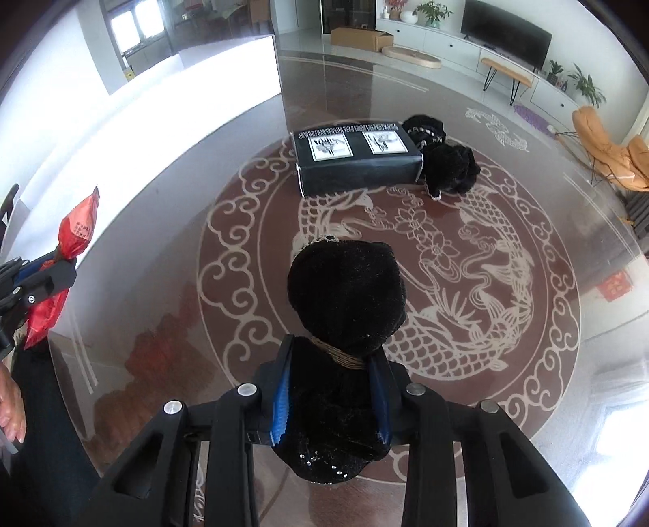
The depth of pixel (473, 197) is 20 centimetres.
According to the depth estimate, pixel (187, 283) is 17 centimetres from the camera.
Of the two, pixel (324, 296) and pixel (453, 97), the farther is pixel (453, 97).
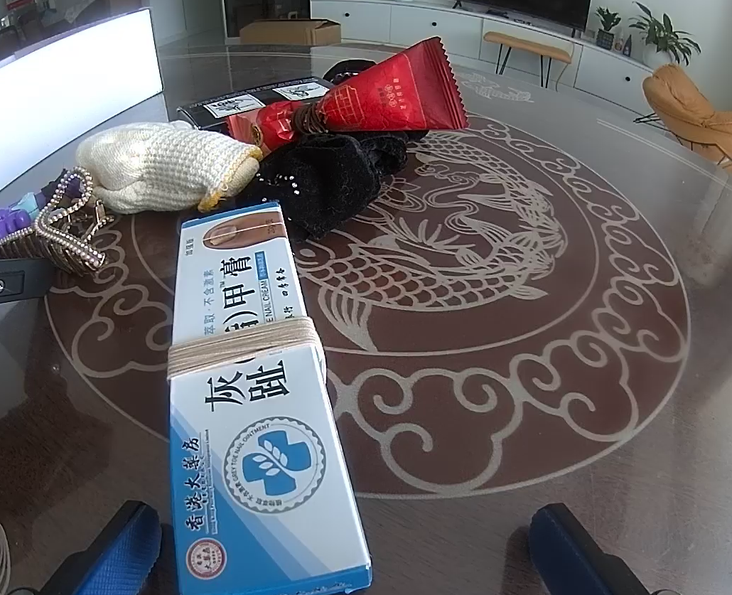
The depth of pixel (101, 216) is 19 centimetres.
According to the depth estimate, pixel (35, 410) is 13 centimetres from the camera.
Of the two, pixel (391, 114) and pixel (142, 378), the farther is pixel (391, 114).
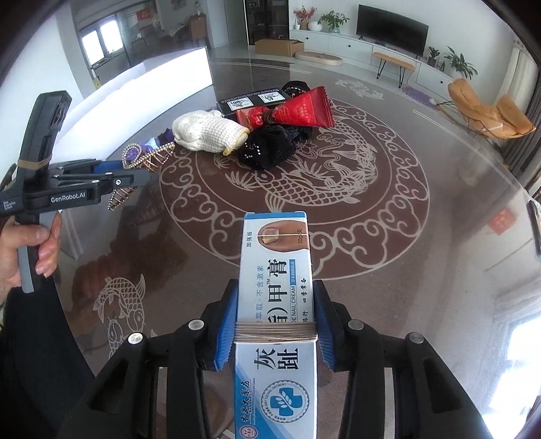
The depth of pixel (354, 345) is 7 centimetres.
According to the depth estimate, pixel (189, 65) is 31 centimetres from the camera.
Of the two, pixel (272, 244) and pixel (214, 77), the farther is pixel (214, 77).
